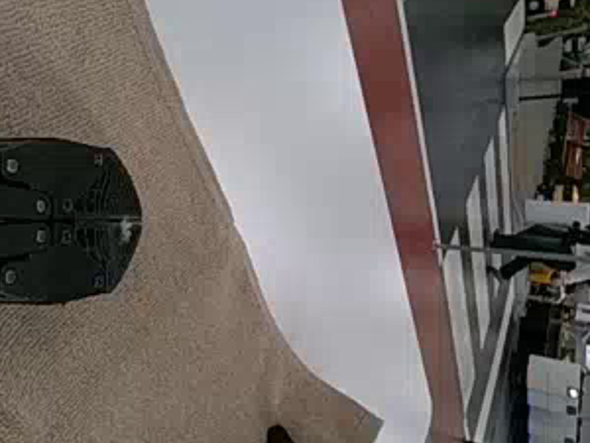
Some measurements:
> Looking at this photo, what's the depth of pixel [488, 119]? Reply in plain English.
From the viewpoint of this photo, pixel [488, 119] is 496.5 cm away.
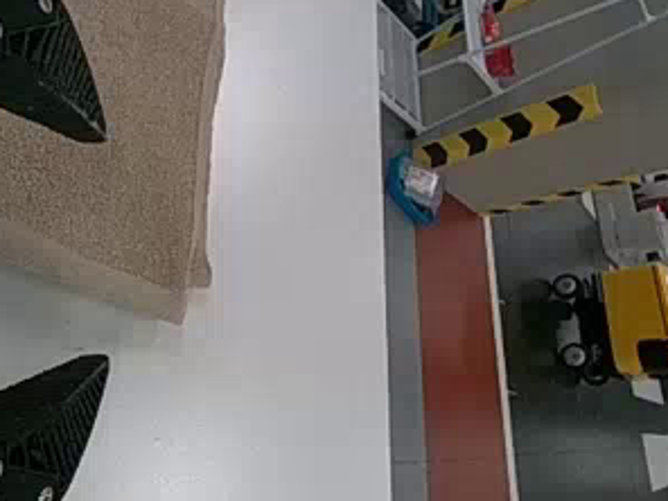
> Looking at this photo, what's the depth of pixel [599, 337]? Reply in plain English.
From the viewpoint of this photo, pixel [599, 337] is 373.0 cm away.
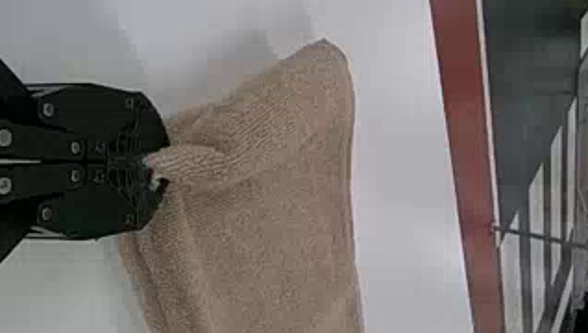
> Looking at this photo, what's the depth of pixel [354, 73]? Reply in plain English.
From the viewpoint of this photo, pixel [354, 73] is 34.3 cm away.
